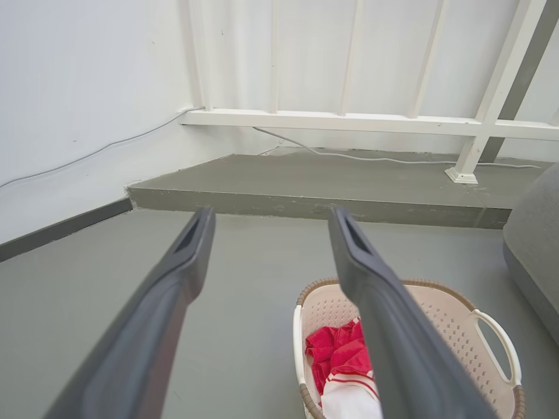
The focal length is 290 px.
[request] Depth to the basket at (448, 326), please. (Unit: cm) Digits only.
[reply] 49.6
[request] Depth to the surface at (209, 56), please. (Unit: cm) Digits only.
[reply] 76.5
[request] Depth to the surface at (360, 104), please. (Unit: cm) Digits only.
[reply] 86.5
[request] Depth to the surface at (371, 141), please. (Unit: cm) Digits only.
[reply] 104.7
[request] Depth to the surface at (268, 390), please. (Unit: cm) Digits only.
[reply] 47.7
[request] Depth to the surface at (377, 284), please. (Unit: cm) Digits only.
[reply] 7.4
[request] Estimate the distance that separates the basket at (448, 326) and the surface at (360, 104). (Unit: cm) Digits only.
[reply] 63.7
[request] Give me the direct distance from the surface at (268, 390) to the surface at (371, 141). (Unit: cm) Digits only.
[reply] 86.8
